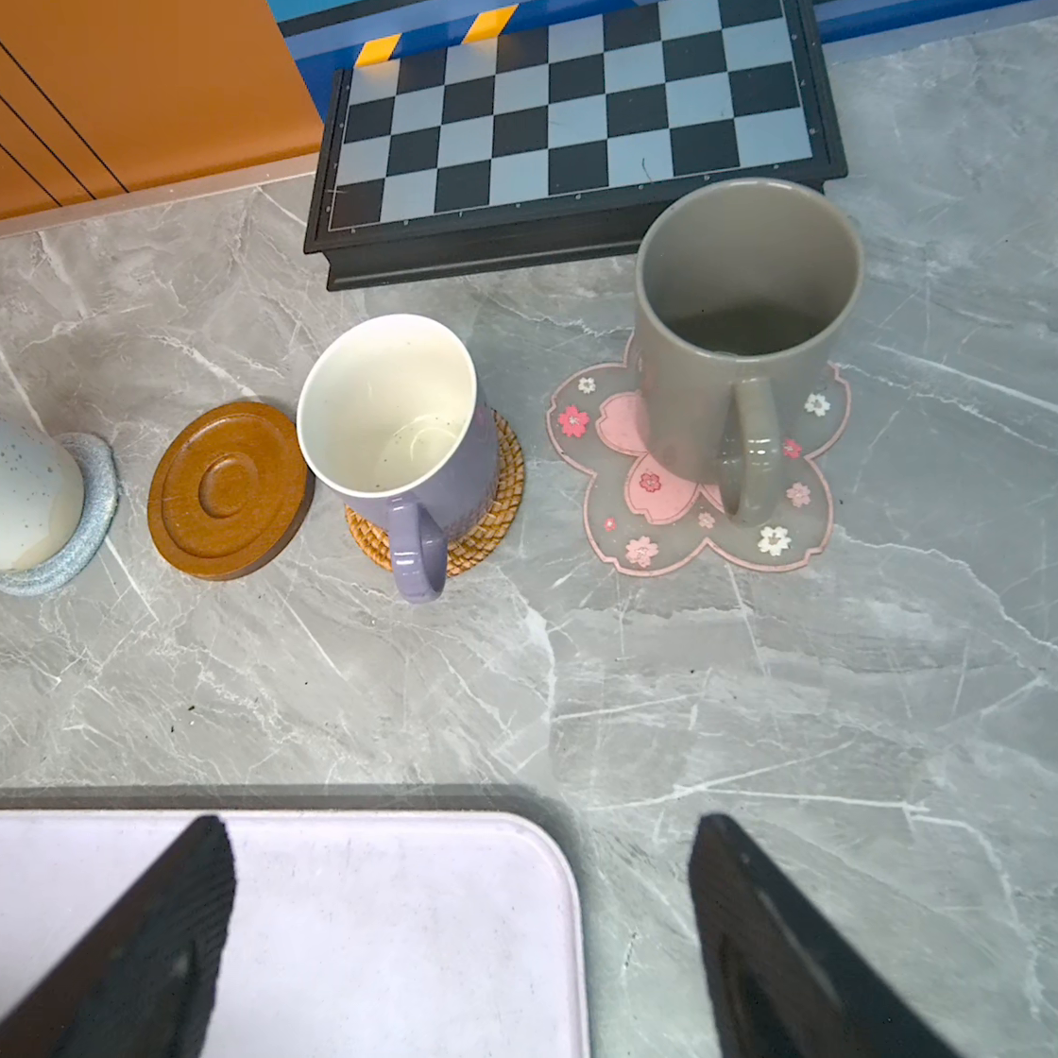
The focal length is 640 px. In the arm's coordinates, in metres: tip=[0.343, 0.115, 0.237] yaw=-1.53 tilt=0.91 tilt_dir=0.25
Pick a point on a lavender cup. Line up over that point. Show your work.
Lavender cup: pixel (396, 420)
Going straight down, the gripper lands at: (580, 800)
Gap right in the image: about -0.086 m
Gap up in the image: about 0.184 m
Image right, in the arm's axes = (cos(yaw), sin(yaw)) = (cos(-1.53), sin(-1.53)) = (0.041, -0.999)
Image up, in the arm's axes = (-sin(yaw), cos(yaw)) = (0.999, 0.041)
Move = gap right * image right + gap up * image up = -0.086 * (0.041, -0.999) + 0.184 * (0.999, 0.041) = (0.180, 0.093) m
New position = tip + move = (0.343, 0.115) + (0.180, 0.093) = (0.523, 0.208) m
Length of the move = sqrt(0.180^2 + 0.093^2) = 0.203 m
Lined up to begin with (within 0.02 m)? 0.203 >= 0.02, so no
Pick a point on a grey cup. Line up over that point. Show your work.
Grey cup: pixel (748, 271)
Going straight down, the gripper lands at: (580, 800)
Gap right in the image: about 0.098 m
Gap up in the image: about 0.203 m
Image right, in the arm's axes = (cos(yaw), sin(yaw)) = (cos(-1.53), sin(-1.53)) = (0.041, -0.999)
Image up, in the arm's axes = (-sin(yaw), cos(yaw)) = (0.999, 0.041)
Move = gap right * image right + gap up * image up = 0.098 * (0.041, -0.999) + 0.203 * (0.999, 0.041) = (0.207, -0.090) m
New position = tip + move = (0.343, 0.115) + (0.207, -0.090) = (0.550, 0.025) m
Length of the move = sqrt(0.207^2 + (-0.090)^2) = 0.226 m
Lined up to begin with (within 0.02 m)? 0.226 >= 0.02, so no
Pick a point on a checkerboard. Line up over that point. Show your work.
Checkerboard: pixel (597, 113)
Going straight down, the gripper lands at: (580, 800)
Gap right in the image: about 0.045 m
Gap up in the image: about 0.359 m
Image right, in the arm's axes = (cos(yaw), sin(yaw)) = (cos(-1.53), sin(-1.53)) = (0.041, -0.999)
Image up, in the arm's axes = (-sin(yaw), cos(yaw)) = (0.999, 0.041)
Move = gap right * image right + gap up * image up = 0.045 * (0.041, -0.999) + 0.359 * (0.999, 0.041) = (0.360, -0.030) m
New position = tip + move = (0.343, 0.115) + (0.360, -0.030) = (0.703, 0.085) m
Length of the move = sqrt(0.360^2 + (-0.030)^2) = 0.361 m
Lined up to begin with (within 0.02 m)? 0.361 >= 0.02, so no
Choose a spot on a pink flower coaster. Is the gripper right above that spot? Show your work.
Pink flower coaster: pixel (654, 515)
Going straight down, the gripper lands at: (580, 800)
Gap right in the image: about 0.049 m
Gap up in the image: about 0.125 m
Image right, in the arm's axes = (cos(yaw), sin(yaw)) = (cos(-1.53), sin(-1.53)) = (0.041, -0.999)
Image up, in the arm's axes = (-sin(yaw), cos(yaw)) = (0.999, 0.041)
Move = gap right * image right + gap up * image up = 0.049 * (0.041, -0.999) + 0.125 * (0.999, 0.041) = (0.127, -0.044) m
New position = tip + move = (0.343, 0.115) + (0.127, -0.044) = (0.470, 0.071) m
Length of the move = sqrt(0.127^2 + (-0.044)^2) = 0.134 m
Lined up (within 0.02 m)? 0.134 >= 0.02, so no
